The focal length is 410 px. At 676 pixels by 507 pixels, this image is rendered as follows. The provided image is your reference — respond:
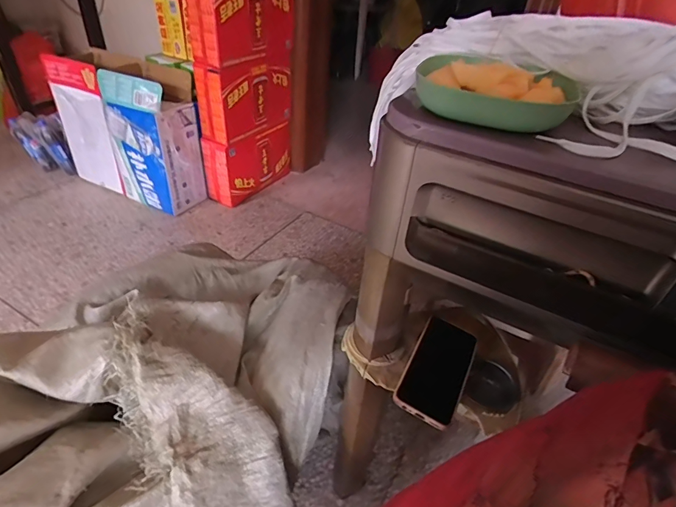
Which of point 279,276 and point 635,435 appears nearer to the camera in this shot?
point 635,435

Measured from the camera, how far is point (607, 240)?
322 mm

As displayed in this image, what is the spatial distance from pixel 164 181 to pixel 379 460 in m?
1.205

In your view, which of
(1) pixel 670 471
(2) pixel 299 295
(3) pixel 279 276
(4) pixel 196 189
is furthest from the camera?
(4) pixel 196 189

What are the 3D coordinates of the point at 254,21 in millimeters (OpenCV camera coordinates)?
(-291, -805, 1423)

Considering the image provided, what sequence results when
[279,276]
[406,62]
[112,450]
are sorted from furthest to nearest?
[279,276]
[112,450]
[406,62]

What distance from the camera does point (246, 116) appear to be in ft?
5.214

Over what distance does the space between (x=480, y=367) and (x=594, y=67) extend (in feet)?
1.349

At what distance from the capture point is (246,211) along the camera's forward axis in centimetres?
172.7

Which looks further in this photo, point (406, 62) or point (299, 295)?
point (299, 295)

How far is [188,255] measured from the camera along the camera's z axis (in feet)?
3.216

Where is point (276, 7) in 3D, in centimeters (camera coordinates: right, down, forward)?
(-22.4, -90.2, 149.9)

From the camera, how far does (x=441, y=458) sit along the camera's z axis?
919 mm

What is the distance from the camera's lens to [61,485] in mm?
550

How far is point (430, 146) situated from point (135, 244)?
1366 mm

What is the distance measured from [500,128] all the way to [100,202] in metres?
1.713

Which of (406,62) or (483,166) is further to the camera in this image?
(406,62)

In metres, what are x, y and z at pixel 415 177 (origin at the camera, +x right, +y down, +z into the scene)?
(0.072, -0.070, 0.381)

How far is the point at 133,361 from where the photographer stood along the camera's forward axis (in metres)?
0.636

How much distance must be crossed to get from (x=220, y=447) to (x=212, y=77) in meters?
1.229

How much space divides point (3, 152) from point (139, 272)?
1502mm

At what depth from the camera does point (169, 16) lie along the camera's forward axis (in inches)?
60.32

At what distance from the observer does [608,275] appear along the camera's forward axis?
0.341 m
